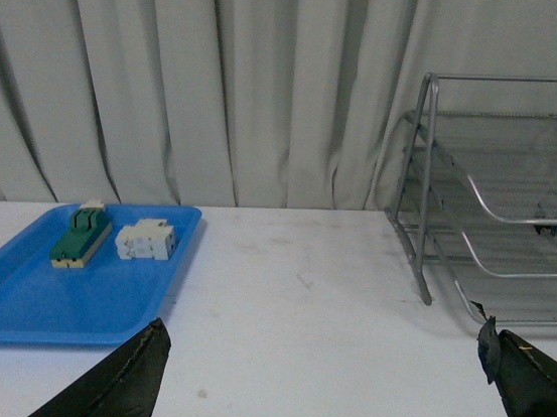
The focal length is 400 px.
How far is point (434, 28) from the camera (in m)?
0.576
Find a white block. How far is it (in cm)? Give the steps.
Pixel: (145, 241)
Endpoints: (115, 239), (175, 239)
Apparent size = 175 - 115 = 60 px
Actual size ≈ 9.0 cm
Depth = focal length * actual size / apparent size = 400 * 9.0 / 60 = 60.0 cm
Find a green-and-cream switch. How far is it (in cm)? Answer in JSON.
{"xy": [79, 237], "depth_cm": 63.0}
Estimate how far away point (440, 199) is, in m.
0.515
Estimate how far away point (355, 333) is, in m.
0.475
